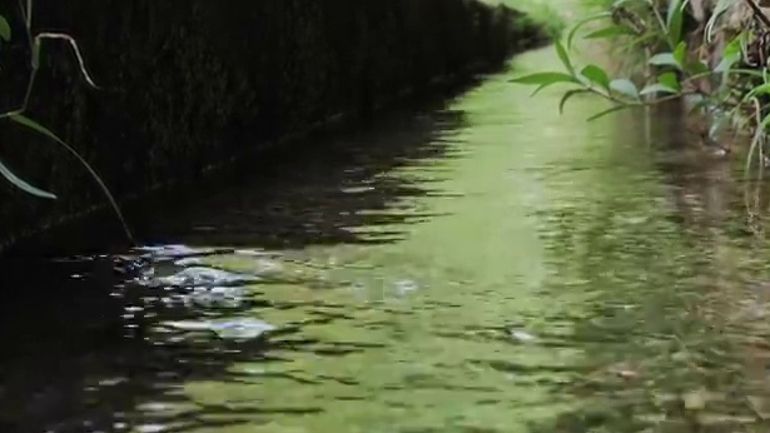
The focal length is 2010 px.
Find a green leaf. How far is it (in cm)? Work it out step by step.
Position in the image: (79, 158)
Opposite edges: (11, 113), (130, 227)
Size in pixels = √((130 − 11)² + (227 − 113)²) = 165 px
Real size ≈ 10.6 cm
Depth = focal length × real size ÷ size in pixels = 2010 × 10.6 ÷ 165 = 129.1 cm
